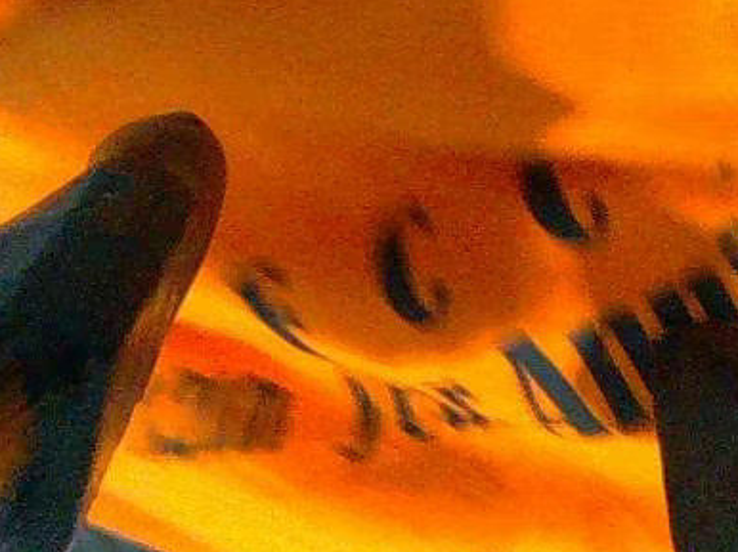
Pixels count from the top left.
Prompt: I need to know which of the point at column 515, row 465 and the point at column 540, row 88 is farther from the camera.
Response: The point at column 515, row 465.

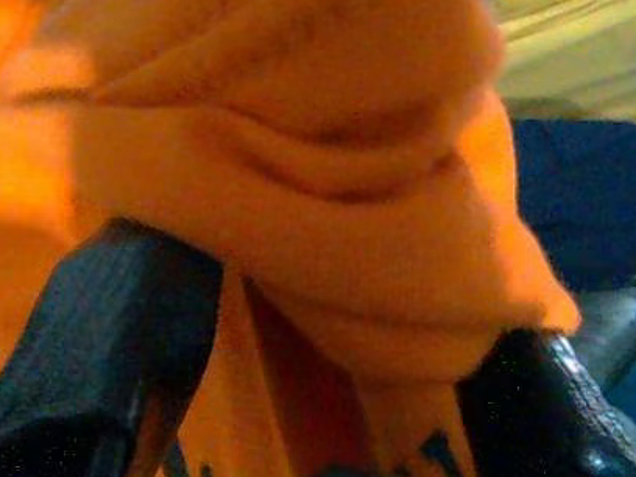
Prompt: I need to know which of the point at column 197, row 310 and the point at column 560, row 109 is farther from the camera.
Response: The point at column 560, row 109.

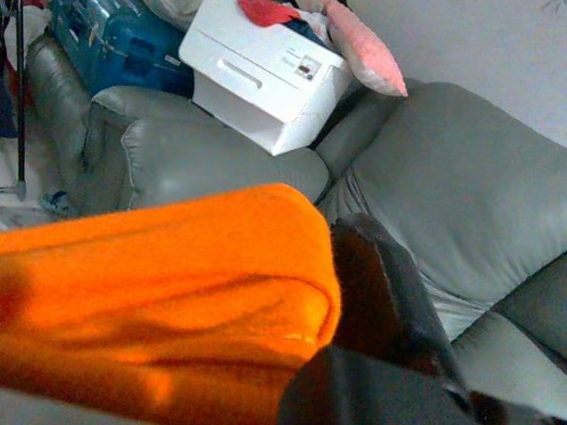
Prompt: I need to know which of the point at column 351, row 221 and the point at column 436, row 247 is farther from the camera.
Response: The point at column 436, row 247.

